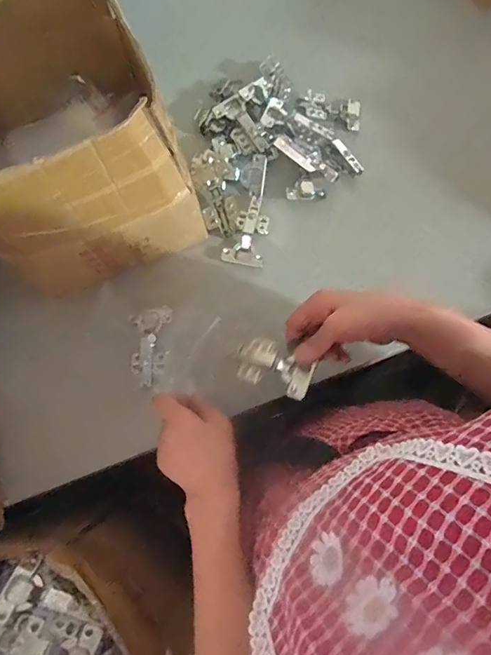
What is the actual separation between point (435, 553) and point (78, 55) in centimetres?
77.1

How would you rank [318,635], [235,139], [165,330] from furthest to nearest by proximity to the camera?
[235,139], [165,330], [318,635]

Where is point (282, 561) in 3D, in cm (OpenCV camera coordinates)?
(2.3, 14.7, 24.9)

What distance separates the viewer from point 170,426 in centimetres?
44.2

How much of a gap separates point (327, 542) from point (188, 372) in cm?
32.7

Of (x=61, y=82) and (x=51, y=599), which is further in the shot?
(x=61, y=82)

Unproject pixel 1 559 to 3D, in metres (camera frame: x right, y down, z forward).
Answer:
(-0.261, 0.248, 0.425)

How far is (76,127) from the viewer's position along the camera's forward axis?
0.611 m

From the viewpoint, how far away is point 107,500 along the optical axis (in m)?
0.598

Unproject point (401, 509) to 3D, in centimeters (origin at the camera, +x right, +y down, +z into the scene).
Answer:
(8.1, 9.5, 20.5)

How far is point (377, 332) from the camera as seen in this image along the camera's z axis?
1.329ft

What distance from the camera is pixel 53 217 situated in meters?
0.406

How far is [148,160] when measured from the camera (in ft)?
1.311

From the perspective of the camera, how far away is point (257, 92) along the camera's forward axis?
63.2 cm

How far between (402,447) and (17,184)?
0.376 m

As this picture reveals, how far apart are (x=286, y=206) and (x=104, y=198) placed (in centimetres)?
28.4

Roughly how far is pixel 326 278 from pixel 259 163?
19.7cm

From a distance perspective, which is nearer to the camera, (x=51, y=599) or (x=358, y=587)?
(x=358, y=587)

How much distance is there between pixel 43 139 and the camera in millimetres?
626

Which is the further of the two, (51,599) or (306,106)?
(306,106)

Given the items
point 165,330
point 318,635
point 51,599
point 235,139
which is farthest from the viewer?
point 235,139

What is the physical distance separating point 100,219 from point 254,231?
0.229 metres

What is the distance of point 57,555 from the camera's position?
1.406ft
